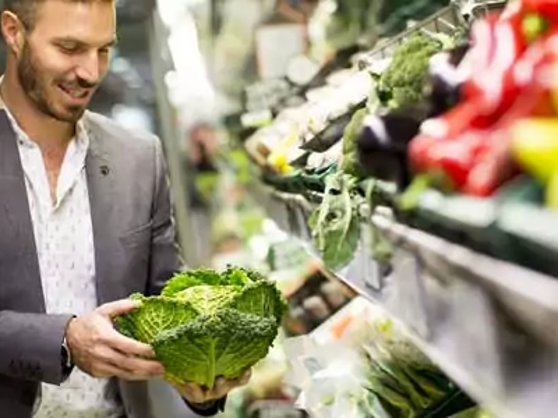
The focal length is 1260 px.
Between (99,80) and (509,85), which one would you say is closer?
(509,85)

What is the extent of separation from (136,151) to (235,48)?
3.50 metres

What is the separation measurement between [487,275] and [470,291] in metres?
0.14

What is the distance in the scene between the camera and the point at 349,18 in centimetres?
440

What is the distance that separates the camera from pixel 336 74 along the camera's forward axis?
139 inches

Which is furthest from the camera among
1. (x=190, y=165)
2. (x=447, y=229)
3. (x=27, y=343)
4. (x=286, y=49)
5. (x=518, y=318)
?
(x=190, y=165)

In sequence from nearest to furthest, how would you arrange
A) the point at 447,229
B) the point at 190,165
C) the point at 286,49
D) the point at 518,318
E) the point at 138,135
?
the point at 518,318 → the point at 447,229 → the point at 138,135 → the point at 286,49 → the point at 190,165

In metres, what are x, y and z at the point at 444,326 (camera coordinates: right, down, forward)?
(0.18, 0.13, 1.37)

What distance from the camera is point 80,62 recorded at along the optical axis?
101 inches

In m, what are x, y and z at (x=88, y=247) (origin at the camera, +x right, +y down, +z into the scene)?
(-0.41, 0.08, 2.71)

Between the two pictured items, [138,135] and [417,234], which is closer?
[417,234]

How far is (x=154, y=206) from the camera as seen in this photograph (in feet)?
9.36

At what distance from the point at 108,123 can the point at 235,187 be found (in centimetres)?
337

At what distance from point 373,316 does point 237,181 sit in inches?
116

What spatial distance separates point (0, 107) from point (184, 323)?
753mm

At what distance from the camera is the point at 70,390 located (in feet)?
8.89

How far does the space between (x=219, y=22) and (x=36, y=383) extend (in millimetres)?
4428

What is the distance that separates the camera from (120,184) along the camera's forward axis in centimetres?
277

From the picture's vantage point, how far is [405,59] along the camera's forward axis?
1690mm

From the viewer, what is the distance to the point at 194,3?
6.33 meters

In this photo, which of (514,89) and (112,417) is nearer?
(514,89)

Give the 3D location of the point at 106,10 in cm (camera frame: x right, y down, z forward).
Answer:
(-35, -40, 256)

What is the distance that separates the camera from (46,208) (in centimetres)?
270
